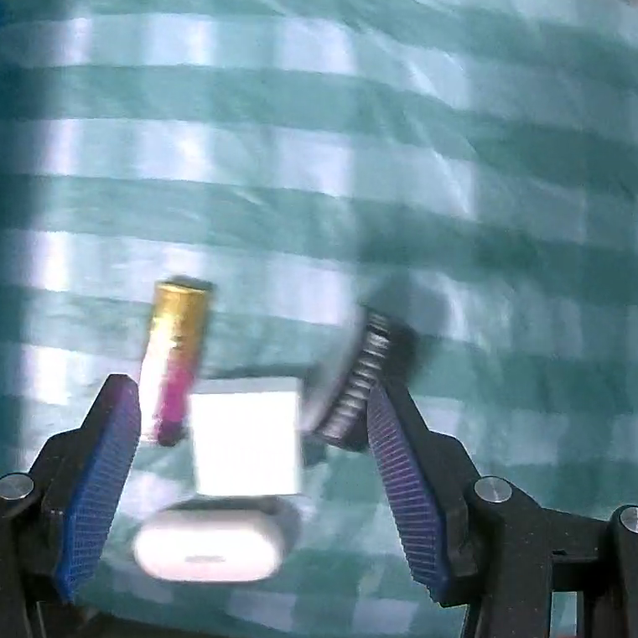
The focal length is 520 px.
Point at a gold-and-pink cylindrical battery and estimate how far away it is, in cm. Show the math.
Position in the image: (174, 358)
Edges: (157, 443), (186, 277)
Span in the image = √((186 - 157)² + (443 - 277)²) = 169 px
True span ≈ 8.3 cm
Depth = focal length × true span / span in the image = 520 × 8.3 / 169 = 25.5 cm
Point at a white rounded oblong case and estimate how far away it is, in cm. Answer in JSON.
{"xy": [211, 542], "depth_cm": 22.1}
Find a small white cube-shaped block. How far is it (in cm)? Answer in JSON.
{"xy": [245, 442], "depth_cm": 21.8}
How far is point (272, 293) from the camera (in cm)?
24.4
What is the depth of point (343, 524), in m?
0.240
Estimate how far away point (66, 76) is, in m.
0.252
